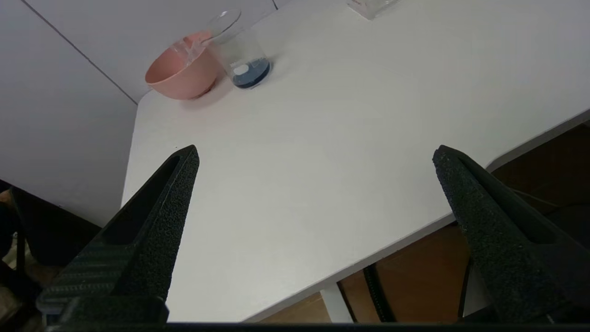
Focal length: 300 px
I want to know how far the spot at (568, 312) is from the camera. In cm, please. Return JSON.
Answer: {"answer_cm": 6.1}
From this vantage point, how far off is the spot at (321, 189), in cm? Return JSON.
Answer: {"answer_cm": 33.3}
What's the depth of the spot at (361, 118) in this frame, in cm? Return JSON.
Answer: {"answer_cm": 36.7}
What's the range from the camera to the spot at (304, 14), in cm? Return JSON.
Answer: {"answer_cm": 58.3}
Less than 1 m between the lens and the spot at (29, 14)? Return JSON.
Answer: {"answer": true}
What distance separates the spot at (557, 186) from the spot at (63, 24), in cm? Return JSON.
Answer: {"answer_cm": 131.7}
